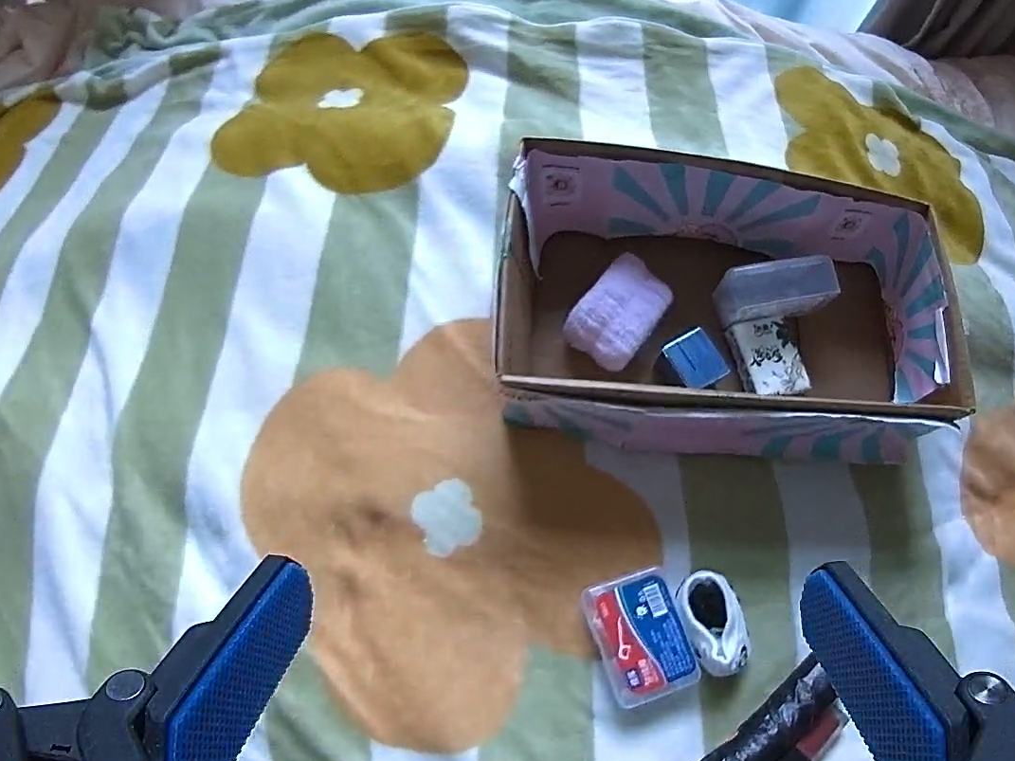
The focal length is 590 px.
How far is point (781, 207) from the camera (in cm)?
39.4
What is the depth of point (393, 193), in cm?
45.2
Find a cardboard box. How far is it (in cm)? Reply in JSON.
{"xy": [887, 359], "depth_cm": 43.2}
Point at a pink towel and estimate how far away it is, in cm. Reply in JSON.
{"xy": [607, 324], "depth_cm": 39.6}
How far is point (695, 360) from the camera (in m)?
0.394
